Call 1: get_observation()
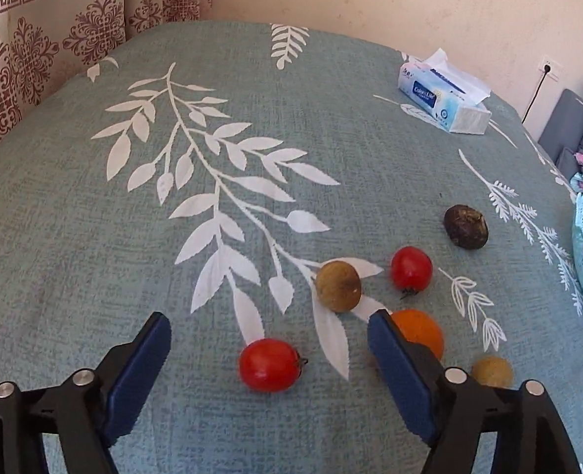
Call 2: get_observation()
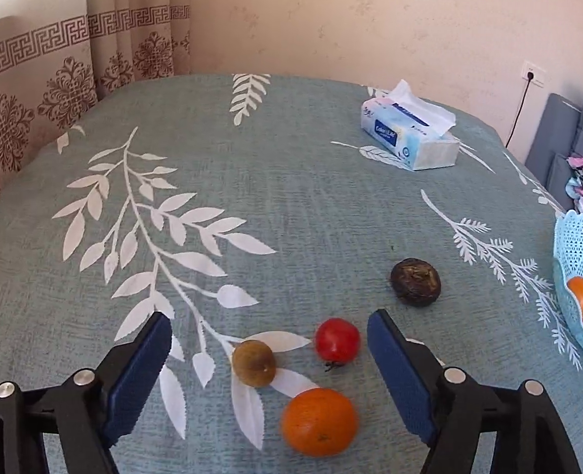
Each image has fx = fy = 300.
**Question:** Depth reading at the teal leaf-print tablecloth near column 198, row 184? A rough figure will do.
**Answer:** 0.28 m

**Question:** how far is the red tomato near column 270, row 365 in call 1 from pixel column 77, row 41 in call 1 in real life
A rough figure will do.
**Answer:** 0.53 m

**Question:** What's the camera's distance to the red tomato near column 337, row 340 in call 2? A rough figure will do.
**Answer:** 0.17 m

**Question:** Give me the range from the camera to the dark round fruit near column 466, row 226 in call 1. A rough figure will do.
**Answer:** 0.21 m

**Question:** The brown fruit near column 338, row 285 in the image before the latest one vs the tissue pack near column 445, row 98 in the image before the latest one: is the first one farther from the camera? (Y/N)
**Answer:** N

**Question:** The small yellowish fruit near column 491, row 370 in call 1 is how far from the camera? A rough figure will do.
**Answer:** 0.14 m

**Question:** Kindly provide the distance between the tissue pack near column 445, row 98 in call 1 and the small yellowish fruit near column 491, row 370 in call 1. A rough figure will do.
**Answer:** 0.33 m

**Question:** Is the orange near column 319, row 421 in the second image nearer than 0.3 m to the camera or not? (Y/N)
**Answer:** Y

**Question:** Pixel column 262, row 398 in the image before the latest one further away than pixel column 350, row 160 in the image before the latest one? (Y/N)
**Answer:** N

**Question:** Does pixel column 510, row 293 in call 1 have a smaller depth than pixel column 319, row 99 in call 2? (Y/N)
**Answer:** Y

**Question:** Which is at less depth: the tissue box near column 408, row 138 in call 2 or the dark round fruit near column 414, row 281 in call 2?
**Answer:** the dark round fruit

